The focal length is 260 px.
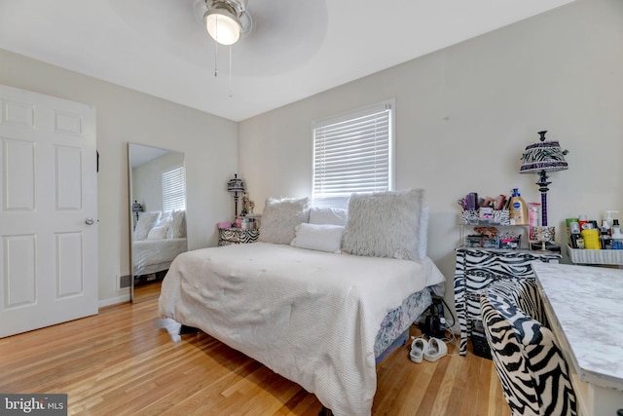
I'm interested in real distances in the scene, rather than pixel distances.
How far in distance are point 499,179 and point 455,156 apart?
1.29 feet

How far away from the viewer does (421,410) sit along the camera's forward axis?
1398mm

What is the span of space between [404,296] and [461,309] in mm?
605

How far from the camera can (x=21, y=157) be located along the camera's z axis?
2.33 metres

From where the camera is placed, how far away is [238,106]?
3629 millimetres

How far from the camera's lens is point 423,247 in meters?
2.11

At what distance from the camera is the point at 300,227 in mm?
2768

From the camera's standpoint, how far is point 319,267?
1.74 m

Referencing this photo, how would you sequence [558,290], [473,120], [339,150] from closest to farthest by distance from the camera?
[558,290] → [473,120] → [339,150]

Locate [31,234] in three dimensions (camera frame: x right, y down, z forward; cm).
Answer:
(-259, 24, 238)

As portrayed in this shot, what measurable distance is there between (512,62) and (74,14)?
11.1ft

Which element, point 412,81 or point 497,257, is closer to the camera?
point 497,257

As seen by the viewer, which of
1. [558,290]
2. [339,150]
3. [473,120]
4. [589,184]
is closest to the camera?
[558,290]

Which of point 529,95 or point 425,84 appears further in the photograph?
point 425,84

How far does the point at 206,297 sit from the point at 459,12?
284 cm

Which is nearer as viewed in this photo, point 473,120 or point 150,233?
point 473,120

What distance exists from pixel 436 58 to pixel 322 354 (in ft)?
8.53

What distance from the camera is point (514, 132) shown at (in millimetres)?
2020

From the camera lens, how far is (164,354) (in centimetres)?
195

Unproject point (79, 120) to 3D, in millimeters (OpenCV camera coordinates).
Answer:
(-2368, -893, 2619)

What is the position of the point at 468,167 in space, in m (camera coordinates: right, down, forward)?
(1.35, -0.35, 2.21)

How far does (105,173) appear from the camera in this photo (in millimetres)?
2926

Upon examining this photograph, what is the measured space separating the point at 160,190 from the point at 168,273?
1.56 meters
